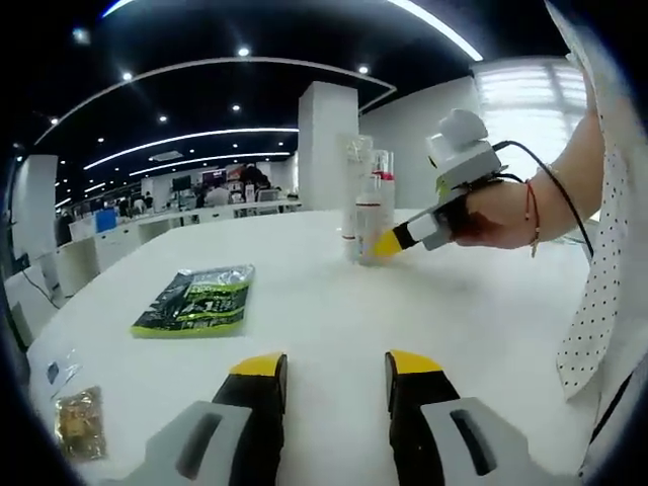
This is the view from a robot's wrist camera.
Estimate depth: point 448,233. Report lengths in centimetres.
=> 20.5 cm
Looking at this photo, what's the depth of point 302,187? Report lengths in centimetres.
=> 302.8 cm
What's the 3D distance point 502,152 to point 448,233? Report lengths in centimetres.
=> 241.2 cm
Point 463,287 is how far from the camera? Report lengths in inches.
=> 8.3 in
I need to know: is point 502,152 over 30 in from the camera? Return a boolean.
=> true
